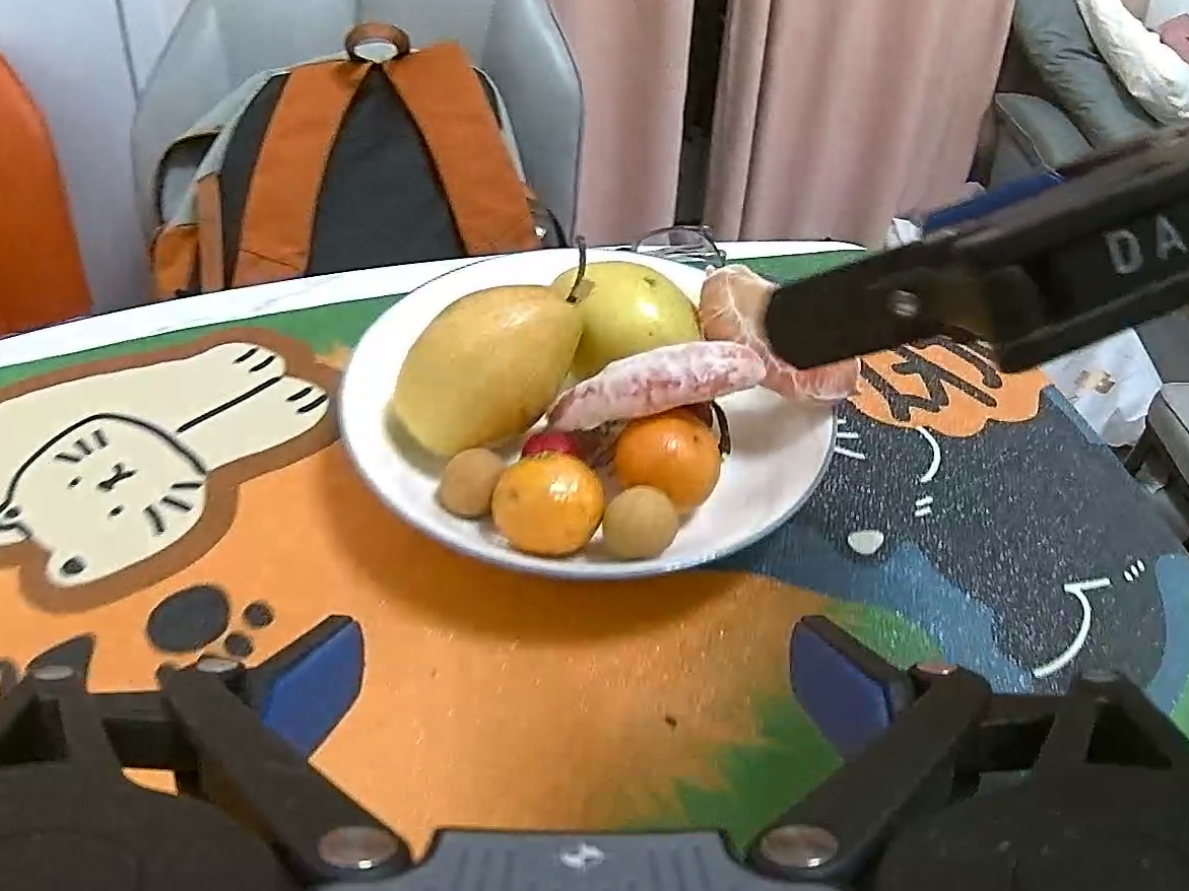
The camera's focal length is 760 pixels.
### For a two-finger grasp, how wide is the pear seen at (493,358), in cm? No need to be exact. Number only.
6

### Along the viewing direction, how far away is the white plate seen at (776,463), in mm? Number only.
310

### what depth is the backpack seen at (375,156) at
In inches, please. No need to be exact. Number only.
25

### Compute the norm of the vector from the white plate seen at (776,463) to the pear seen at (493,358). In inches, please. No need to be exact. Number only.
5

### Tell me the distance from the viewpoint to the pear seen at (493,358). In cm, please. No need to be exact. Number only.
29

